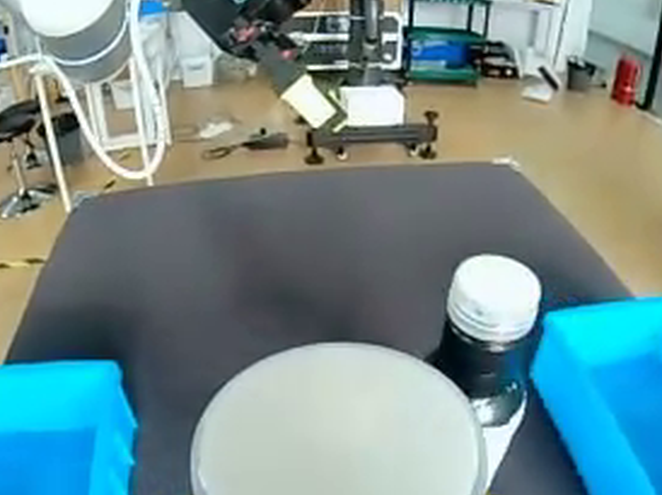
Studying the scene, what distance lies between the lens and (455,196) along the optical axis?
69.1cm

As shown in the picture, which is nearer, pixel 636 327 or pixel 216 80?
pixel 636 327

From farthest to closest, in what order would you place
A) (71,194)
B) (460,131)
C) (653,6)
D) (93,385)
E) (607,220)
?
(653,6) → (460,131) → (71,194) → (607,220) → (93,385)

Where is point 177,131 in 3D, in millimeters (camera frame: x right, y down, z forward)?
(-939, -724, 2992)

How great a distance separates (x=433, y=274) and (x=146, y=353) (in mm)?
309

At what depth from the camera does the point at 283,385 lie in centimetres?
7.8

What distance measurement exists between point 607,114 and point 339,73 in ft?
6.713

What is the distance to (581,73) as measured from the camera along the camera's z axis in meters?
3.820

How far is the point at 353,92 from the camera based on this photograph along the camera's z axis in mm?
2506

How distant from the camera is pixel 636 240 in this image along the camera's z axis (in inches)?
80.66

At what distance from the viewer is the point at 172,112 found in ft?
10.764

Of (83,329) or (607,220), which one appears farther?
(607,220)

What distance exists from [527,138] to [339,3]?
1.529 meters

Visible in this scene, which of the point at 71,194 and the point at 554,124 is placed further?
the point at 554,124

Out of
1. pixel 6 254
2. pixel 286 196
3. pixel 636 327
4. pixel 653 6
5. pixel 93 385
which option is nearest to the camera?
pixel 93 385

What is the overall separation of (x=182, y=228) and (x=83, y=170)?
2335 mm

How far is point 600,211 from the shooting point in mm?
2248

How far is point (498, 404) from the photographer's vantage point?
229 mm

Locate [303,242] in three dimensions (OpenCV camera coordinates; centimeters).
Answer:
(-3.2, -0.6, 59.4)

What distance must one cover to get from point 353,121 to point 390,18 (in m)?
1.286

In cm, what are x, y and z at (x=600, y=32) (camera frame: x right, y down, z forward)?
(248.2, -212.4, 406.4)

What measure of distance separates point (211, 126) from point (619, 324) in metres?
2.913

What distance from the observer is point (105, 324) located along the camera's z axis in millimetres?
472
